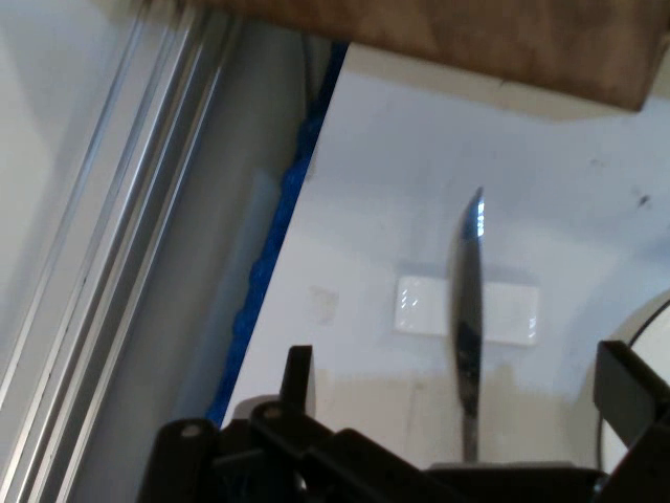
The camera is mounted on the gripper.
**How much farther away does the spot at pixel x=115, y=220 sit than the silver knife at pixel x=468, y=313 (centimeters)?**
~12.4 cm.

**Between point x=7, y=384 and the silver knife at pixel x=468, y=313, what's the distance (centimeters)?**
~33.3 cm.

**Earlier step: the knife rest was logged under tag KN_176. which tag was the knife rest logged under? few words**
Tag KN_176

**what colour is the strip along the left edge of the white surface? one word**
Blue

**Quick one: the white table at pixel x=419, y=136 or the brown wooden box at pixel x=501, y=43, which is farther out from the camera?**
The white table.

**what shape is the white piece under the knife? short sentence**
It's a rectangle with rounded corners.

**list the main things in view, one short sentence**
There's a knife on a small white rest, a white surface with a blue edge, a brown wooden object, part of a round white item, metal rails and a black gripper.

